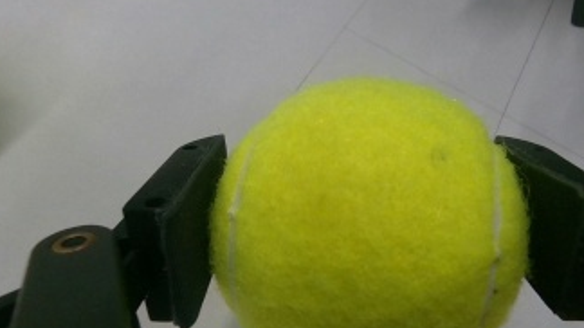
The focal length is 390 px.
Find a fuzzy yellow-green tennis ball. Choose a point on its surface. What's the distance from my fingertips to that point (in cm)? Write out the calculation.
Where the fingertips would meet: at (350, 179), depth ≈ 10.8 cm
Fuzzy yellow-green tennis ball: at (368, 217), depth ≈ 7.2 cm
Ahead = object depth − fingertip depth = 7.2 − 10.8 = -3.6 cm
Right of the fingertips ≈ 0.2 cm
Down from the fingertips ≈ 0.8 cm
Total distance = √(ahead² + right² + down²) = √((-3.6)² + 0.2² + 0.8²) = 3.7 cm
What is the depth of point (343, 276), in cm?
7.2
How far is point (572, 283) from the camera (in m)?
0.082
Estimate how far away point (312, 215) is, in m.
0.073
